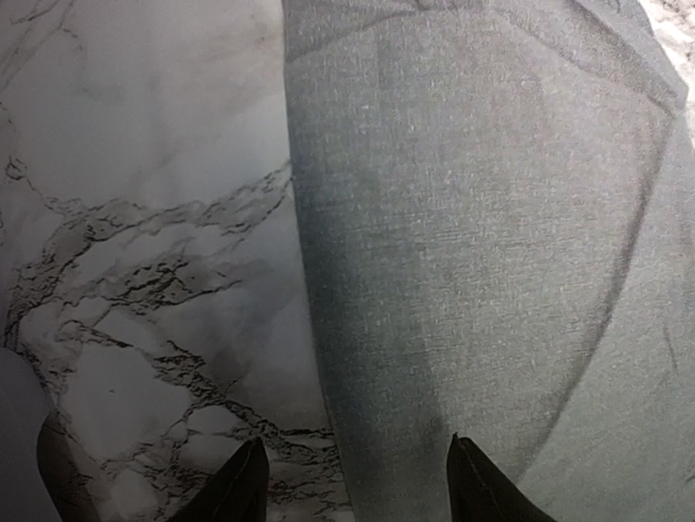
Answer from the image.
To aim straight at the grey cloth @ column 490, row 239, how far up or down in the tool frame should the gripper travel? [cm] up 5.2
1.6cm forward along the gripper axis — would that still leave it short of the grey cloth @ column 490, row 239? yes
